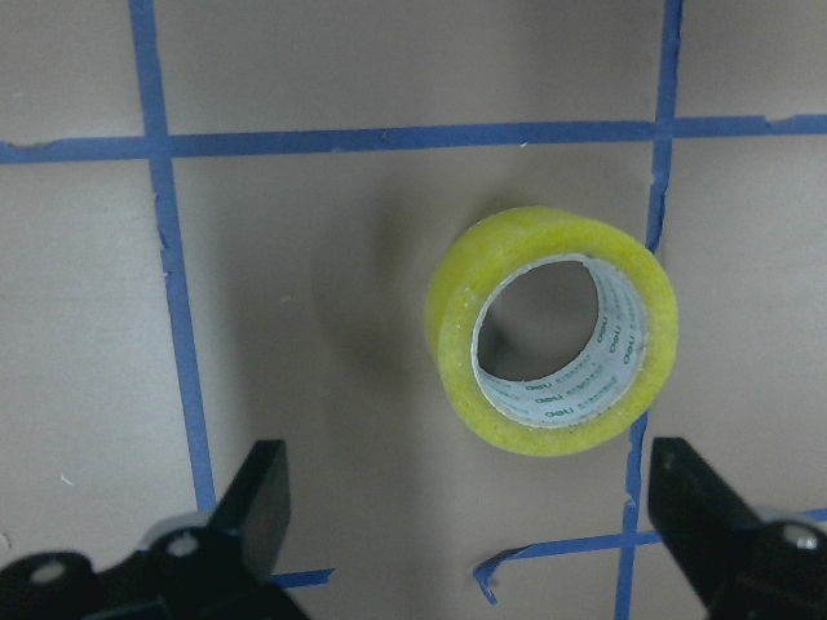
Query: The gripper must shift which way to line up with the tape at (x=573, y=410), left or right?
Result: right
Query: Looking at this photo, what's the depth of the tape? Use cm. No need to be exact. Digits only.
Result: 29
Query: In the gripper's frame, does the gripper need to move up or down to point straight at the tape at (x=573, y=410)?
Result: down
